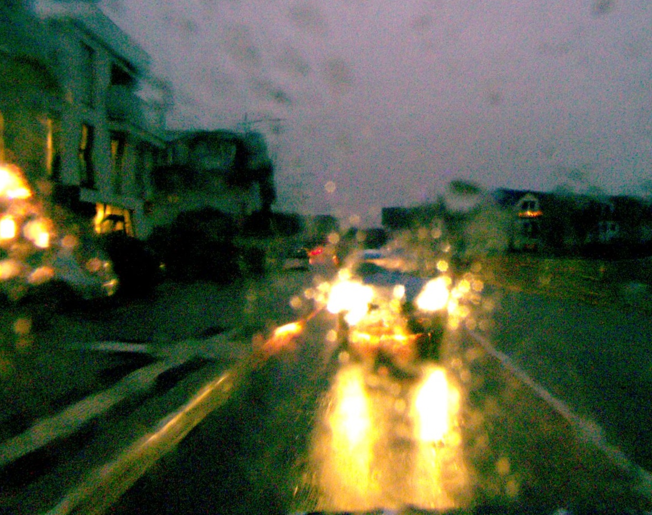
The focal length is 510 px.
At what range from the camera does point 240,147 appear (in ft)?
134

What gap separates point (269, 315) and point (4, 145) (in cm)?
1036

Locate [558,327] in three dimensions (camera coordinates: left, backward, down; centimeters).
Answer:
(-485, -995, 146)

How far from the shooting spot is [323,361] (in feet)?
25.8

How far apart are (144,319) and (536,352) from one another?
789 cm

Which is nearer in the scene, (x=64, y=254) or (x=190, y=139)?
(x=64, y=254)

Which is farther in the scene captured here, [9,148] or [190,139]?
[190,139]

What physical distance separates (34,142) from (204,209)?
20724 mm

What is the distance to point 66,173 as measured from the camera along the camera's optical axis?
19511 mm

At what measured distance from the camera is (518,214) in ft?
207

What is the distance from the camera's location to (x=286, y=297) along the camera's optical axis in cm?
1702

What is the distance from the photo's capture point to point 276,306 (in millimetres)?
14546

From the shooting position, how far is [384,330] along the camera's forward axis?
8.06m

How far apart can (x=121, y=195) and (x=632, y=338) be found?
21593 mm

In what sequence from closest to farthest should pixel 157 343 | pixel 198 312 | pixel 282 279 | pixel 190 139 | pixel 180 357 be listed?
pixel 180 357 → pixel 157 343 → pixel 198 312 → pixel 282 279 → pixel 190 139

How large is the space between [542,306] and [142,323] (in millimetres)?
10107

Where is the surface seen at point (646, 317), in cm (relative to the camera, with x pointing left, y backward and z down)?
(-746, -1085, 140)

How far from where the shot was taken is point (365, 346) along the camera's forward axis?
8049mm

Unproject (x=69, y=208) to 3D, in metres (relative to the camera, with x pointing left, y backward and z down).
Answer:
(8.46, -18.54, -1.65)

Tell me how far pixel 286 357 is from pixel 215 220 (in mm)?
29666

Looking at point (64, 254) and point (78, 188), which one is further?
point (78, 188)

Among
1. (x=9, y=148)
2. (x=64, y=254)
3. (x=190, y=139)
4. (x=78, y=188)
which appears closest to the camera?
(x=64, y=254)

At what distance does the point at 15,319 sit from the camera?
35.2 ft
